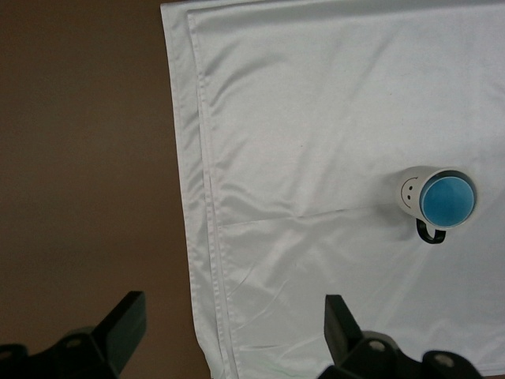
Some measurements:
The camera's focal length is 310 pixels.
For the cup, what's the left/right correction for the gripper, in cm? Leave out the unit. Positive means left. -28.0
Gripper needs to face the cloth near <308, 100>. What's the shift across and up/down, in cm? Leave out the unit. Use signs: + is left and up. [-9.8, 18.5]
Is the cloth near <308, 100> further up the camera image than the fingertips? yes
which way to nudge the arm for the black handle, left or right right
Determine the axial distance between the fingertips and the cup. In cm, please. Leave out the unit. 28.6
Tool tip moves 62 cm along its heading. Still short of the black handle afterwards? no
